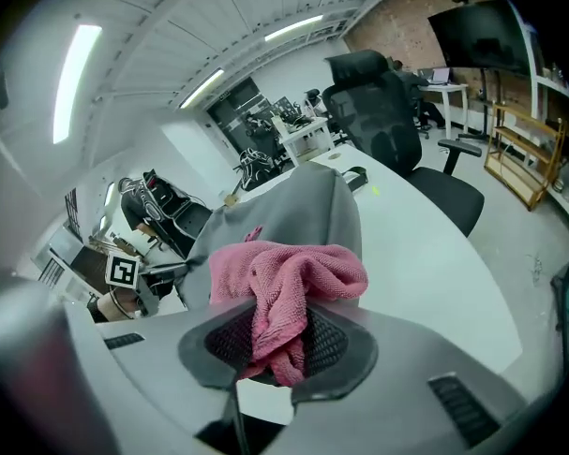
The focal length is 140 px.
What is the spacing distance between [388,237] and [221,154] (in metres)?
4.77

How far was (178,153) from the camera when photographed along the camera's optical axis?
2401mm

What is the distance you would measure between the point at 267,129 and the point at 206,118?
11.948 feet

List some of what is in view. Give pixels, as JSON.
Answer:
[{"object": "backpack", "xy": [297, 203]}, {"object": "pink cloth", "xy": [288, 270]}]

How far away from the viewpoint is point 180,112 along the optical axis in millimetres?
2579

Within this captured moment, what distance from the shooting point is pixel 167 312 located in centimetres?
165.9

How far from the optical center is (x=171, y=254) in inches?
116.74

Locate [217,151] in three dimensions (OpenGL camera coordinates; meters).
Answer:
(-1.997, 2.282, -3.671)

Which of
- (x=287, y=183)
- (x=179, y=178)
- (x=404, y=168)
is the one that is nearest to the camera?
(x=287, y=183)

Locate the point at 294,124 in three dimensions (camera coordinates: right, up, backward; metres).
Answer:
(0.132, 1.242, -1.496)

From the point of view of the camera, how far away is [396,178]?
11.87 inches

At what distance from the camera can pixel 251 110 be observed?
12.694 feet

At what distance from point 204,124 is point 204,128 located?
0.899ft

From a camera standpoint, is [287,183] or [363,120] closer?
[287,183]

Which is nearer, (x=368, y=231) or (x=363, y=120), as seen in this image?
(x=368, y=231)

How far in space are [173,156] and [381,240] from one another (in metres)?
3.76

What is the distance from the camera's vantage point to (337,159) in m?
0.52

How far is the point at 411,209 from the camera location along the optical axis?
0.760 ft
